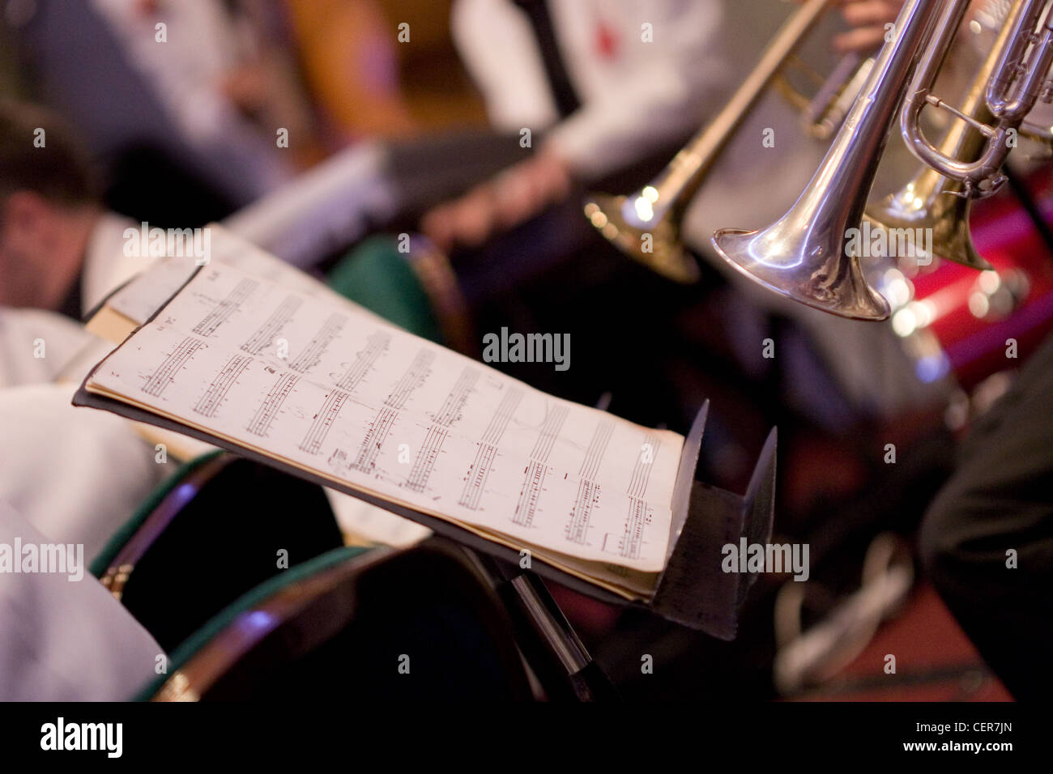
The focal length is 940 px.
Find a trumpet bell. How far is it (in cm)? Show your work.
Position in the image: (803, 270)
Endpoints: (716, 231), (888, 308)
Size in pixels = sqrt((888 - 716)^2 + (308 - 231)^2) = 188 px
Physical size ≈ 12.4 cm
Distance = focal length * physical size / size in pixels = 940 * 12.4 / 188 = 62.0 cm
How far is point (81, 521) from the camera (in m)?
0.62
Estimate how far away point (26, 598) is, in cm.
51.5
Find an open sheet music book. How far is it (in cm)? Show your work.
Position in the image: (395, 419)
Endpoints: (108, 305), (669, 525)
Size in pixels = sqrt((669 - 108)^2 + (525 - 305)^2) = 603 px
Physical size ≈ 33.2 cm
Distance = focal length * physical size / size in pixels = 940 * 33.2 / 603 = 51.8 cm
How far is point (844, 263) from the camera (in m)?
0.62
